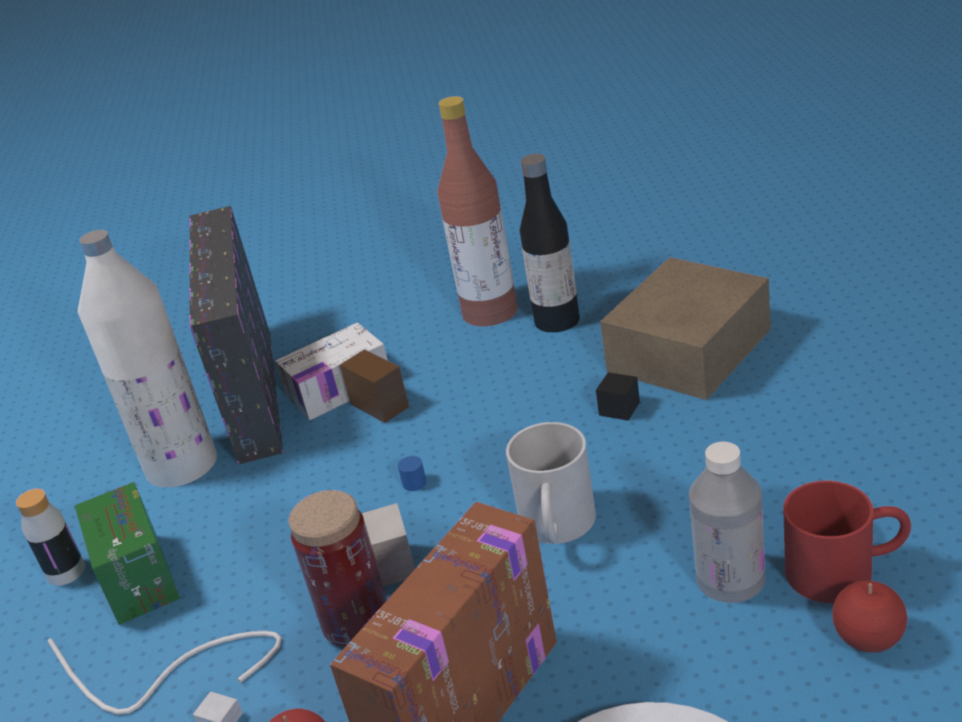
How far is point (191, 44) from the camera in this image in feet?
9.275

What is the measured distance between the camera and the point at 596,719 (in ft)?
3.310

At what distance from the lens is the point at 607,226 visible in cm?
176.1

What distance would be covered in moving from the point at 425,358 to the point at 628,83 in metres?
0.888

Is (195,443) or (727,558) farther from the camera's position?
(195,443)

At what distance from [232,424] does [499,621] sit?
19.97 inches

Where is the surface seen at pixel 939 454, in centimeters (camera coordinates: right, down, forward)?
(47.4, 9.6, 124.0)

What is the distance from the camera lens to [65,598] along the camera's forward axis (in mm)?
1277

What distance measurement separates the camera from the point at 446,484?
4.366ft

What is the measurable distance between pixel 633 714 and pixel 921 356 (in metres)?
0.611

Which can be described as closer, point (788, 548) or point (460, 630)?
point (460, 630)

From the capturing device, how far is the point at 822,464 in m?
1.257

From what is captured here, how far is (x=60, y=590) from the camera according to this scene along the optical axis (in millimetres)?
1288

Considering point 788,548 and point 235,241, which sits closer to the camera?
point 788,548

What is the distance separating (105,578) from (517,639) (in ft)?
1.420

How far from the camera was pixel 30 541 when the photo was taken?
126.3 cm

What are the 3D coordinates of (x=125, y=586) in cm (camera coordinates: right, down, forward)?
(-35.8, 22.7, 121.0)
